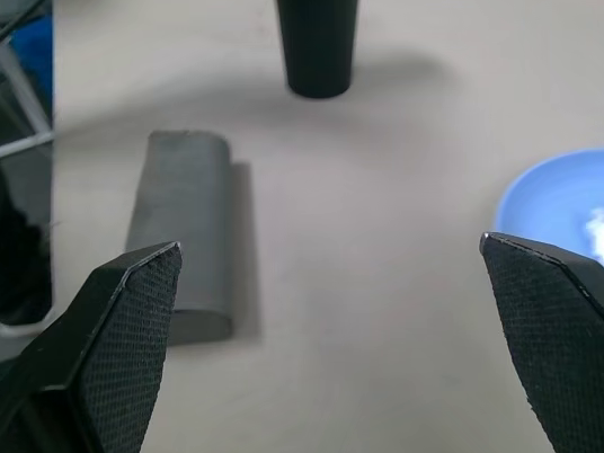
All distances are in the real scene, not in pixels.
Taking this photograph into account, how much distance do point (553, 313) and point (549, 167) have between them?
0.232m

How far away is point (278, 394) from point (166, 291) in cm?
14.4

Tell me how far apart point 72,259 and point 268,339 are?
146mm

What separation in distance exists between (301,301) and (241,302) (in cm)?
3.4

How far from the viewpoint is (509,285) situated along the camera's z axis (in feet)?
0.294

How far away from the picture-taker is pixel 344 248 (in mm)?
276

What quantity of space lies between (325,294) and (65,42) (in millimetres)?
479

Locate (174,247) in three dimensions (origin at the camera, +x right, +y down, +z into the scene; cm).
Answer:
(-2.9, 0.5, 9.9)

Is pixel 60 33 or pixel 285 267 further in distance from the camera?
pixel 60 33

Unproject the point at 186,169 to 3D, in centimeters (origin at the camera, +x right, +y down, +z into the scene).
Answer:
(-7.6, -3.8, 29.3)

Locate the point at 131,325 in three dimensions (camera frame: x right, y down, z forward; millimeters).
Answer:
(-28, 16, 72)

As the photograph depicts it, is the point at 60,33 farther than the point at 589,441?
Yes

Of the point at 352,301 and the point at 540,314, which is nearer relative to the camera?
the point at 540,314

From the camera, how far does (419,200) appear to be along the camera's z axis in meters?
0.298

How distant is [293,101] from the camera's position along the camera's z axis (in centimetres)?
39.7

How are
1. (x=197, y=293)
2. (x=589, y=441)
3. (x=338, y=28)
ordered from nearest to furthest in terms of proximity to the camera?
(x=589, y=441) → (x=197, y=293) → (x=338, y=28)

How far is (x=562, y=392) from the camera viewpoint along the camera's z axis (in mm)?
72

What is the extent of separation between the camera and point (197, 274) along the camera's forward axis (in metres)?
0.234

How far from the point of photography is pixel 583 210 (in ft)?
0.870

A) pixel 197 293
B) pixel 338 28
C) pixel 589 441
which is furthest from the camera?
pixel 338 28

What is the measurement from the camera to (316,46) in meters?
0.360

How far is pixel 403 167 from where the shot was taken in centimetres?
32.3

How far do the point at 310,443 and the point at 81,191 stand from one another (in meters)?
0.251
